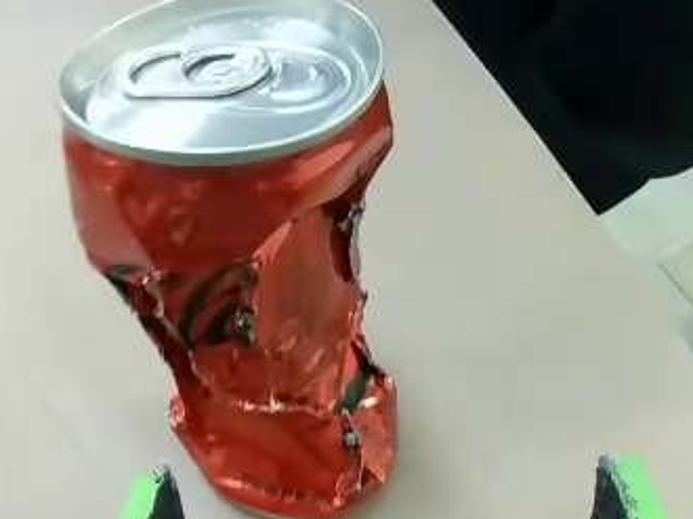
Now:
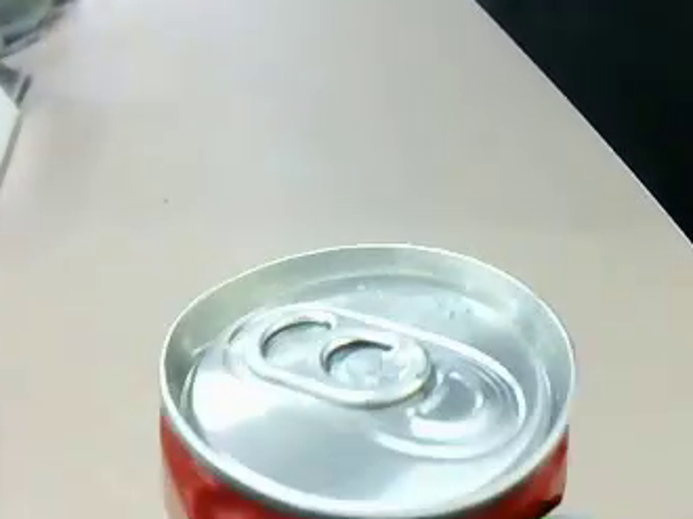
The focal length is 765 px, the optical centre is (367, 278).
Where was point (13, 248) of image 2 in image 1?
out of view
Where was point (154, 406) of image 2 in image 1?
out of view
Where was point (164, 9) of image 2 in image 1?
out of view
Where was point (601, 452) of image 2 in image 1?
[399, 218]
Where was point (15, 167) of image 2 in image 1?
out of view
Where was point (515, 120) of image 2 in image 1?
out of view
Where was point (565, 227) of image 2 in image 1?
hidden
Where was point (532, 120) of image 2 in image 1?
out of view
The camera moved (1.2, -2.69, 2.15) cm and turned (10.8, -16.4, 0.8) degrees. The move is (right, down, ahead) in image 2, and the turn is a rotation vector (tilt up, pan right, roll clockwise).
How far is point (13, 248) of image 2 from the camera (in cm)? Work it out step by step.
In image 1: out of view, so can't triangulate
Depth by eye ≈ 37.0 cm
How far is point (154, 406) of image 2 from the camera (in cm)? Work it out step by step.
In image 1: out of view, so can't triangulate
Depth by eye ≈ 27.5 cm
